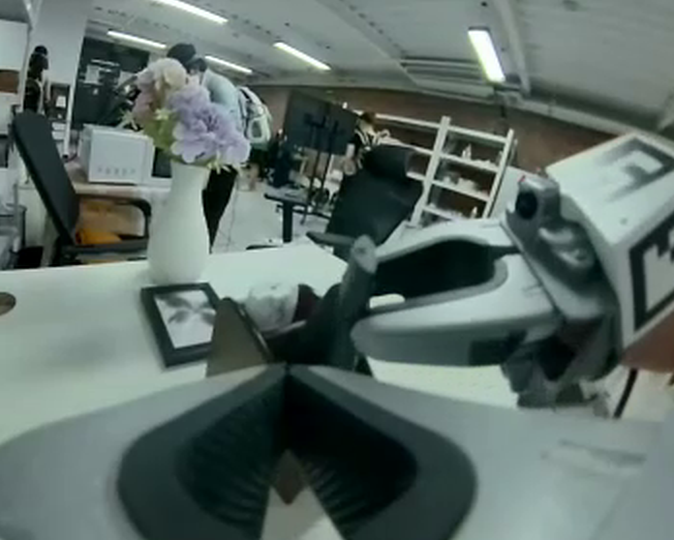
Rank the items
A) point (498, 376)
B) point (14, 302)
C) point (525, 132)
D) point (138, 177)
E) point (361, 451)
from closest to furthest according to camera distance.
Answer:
point (361, 451) → point (14, 302) → point (498, 376) → point (138, 177) → point (525, 132)

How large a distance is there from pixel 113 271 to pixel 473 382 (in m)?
0.61

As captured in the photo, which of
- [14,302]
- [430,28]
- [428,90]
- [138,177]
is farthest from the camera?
[428,90]

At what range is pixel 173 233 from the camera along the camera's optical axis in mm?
391

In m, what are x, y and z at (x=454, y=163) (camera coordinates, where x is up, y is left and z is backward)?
(1.584, -1.857, -4.309)

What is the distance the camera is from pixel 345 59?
4.31 metres

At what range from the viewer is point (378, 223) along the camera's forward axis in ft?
4.46

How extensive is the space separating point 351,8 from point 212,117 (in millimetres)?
3894

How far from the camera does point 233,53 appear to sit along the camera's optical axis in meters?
4.29

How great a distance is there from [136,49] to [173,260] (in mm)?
5684

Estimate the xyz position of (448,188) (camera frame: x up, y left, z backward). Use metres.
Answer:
(1.191, -1.724, -4.333)

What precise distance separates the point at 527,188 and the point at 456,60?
478.9 cm

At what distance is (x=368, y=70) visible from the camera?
4.56 m

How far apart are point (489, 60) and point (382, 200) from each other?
2730mm

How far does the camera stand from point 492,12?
219.4 centimetres

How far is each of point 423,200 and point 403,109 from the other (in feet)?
5.31

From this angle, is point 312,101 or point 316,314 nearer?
point 316,314

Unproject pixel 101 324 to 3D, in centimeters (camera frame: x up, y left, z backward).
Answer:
(-8.1, 29.2, -29.9)

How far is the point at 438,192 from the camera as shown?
452.8 cm

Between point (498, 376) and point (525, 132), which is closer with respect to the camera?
point (498, 376)

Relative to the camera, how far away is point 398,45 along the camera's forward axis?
3617 mm

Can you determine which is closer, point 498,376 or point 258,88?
point 498,376

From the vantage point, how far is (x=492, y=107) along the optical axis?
154.88 inches
